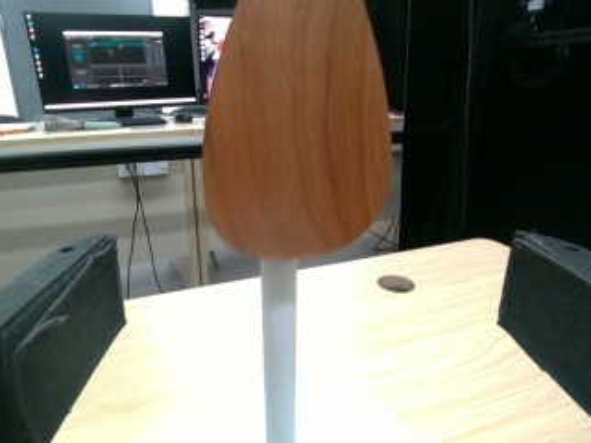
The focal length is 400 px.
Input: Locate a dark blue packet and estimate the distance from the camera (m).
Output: Not in the image.
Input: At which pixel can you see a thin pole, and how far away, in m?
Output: x=277, y=351, 0.2 m
